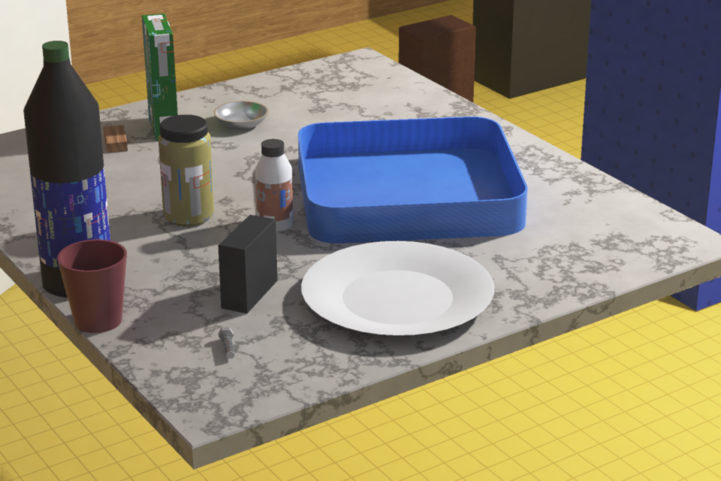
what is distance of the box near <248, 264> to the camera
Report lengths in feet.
6.2 ft
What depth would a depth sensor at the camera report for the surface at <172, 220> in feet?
6.9 ft
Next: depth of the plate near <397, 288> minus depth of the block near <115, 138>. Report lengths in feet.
-1.2 ft
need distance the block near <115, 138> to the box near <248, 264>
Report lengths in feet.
1.7 ft
